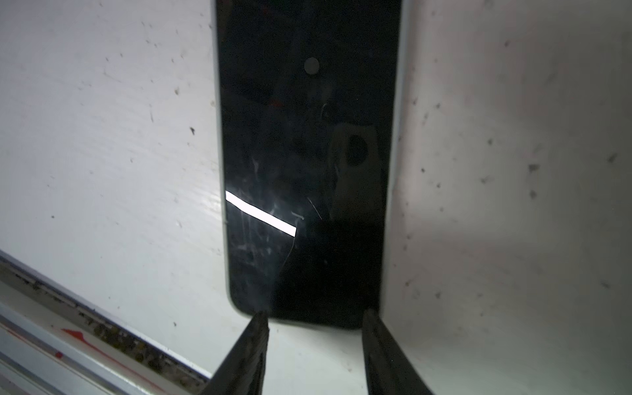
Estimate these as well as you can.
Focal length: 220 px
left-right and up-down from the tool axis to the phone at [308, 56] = 1mm left, then 93mm up.
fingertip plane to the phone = 36mm.
